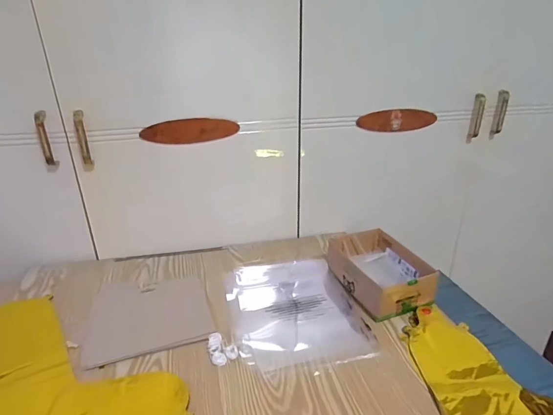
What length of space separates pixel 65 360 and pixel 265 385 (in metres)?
0.306

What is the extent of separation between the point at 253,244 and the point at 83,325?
393 mm

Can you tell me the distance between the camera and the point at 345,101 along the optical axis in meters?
1.133

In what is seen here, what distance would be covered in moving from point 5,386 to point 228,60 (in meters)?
0.679

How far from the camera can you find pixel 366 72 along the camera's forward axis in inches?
41.55

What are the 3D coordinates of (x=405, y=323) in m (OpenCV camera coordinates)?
(0.218, 0.196, 0.613)

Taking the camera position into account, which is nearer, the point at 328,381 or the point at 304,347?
the point at 328,381

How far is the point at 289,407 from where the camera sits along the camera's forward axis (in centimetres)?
47.6

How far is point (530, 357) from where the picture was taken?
0.586 meters

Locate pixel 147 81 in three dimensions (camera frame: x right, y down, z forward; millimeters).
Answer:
(-266, -259, 746)

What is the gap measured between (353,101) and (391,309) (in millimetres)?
712

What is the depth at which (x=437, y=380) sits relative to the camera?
0.507 m

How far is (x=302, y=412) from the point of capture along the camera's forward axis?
1.544ft

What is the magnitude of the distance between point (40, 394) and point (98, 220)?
37.2cm

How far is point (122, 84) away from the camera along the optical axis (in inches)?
28.66

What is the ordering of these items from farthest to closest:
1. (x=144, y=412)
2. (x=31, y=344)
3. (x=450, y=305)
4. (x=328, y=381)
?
(x=450, y=305) > (x=31, y=344) > (x=328, y=381) > (x=144, y=412)

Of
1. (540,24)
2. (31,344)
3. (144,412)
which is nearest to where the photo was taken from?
(144,412)

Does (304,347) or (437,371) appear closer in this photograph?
(437,371)

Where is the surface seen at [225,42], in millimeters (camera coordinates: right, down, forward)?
(-106, -342, 754)

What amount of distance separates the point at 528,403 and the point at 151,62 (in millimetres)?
844

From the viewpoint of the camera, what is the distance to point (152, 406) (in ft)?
1.555

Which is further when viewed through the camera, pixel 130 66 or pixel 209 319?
pixel 130 66

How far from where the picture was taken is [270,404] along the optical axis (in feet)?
1.578
